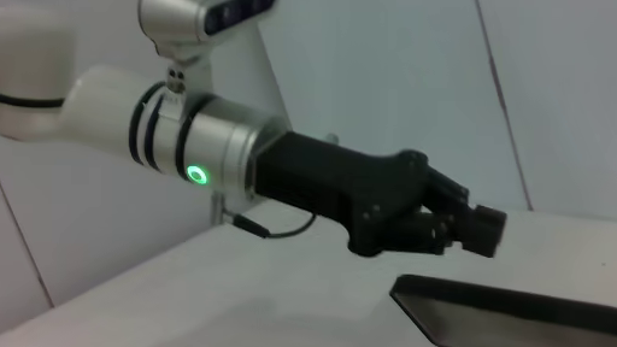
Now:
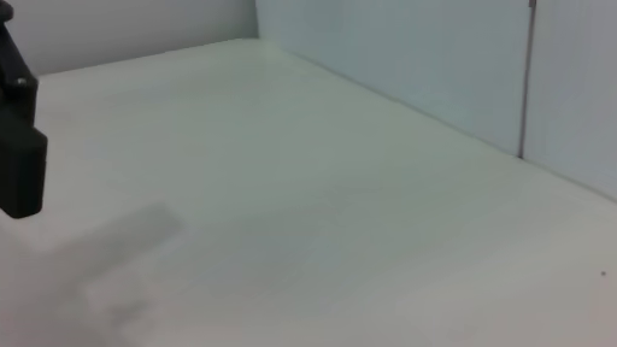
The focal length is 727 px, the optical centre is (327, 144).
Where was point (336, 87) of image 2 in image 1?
hidden
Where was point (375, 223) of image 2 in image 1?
[445, 266]
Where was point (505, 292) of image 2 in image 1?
[546, 282]
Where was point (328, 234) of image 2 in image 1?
hidden
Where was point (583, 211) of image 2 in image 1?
[589, 221]
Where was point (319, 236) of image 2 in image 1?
hidden
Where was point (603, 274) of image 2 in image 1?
[610, 255]
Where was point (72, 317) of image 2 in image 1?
out of view
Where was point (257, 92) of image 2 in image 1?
hidden
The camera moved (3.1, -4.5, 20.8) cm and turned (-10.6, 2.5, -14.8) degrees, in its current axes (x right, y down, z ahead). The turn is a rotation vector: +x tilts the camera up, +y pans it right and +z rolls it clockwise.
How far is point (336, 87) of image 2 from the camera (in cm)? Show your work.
Same point in image 1: hidden, so can't triangulate
Depth by eye ≈ 72.0 cm
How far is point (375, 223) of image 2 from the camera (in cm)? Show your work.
Same point in image 1: (445, 266)
Lens distortion: small
Without the rotation = (445, 266) rotated by (10.6, -2.5, 14.8) degrees = (394, 153)
Shift in y = 153 - 223 = -70 px
Pixels from centre = 153 - 144 = 9 px
Depth = (focal length · move down - pixels from centre · move ahead) / shift = (727 · (-4.5) - 9 · 20.8) / (-70) = (-3271.5 - 187.2) / (-70) = -3458.7 / (-70) = 49.4 cm
